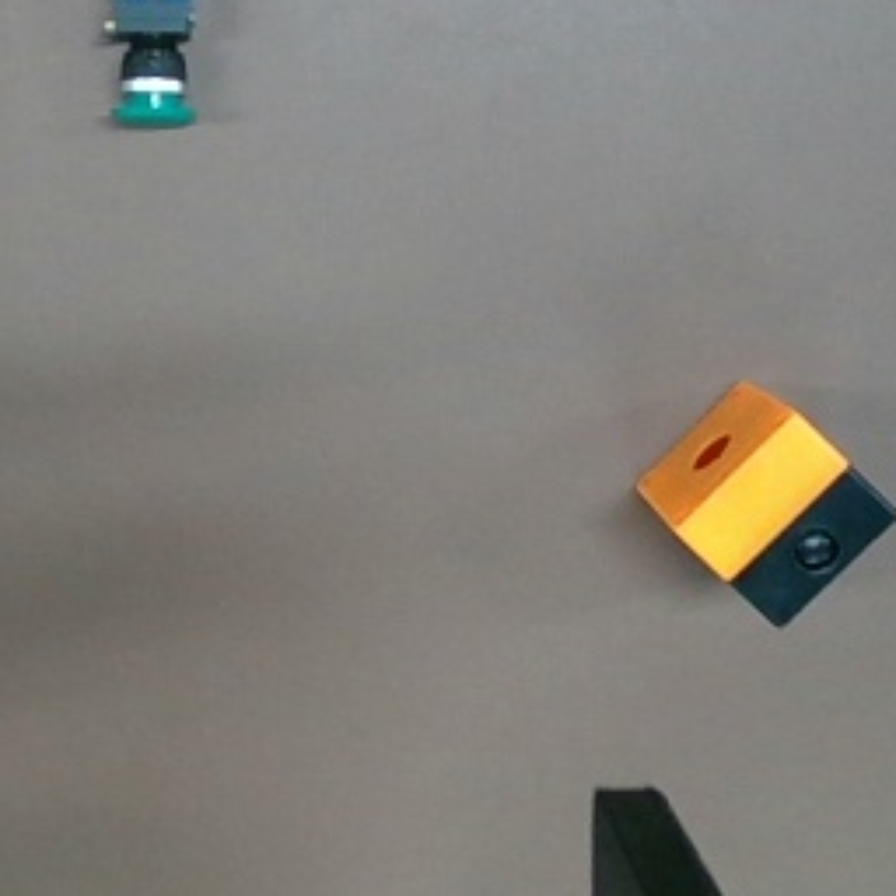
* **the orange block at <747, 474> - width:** 7 cm
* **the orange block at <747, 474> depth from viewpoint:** 56 cm
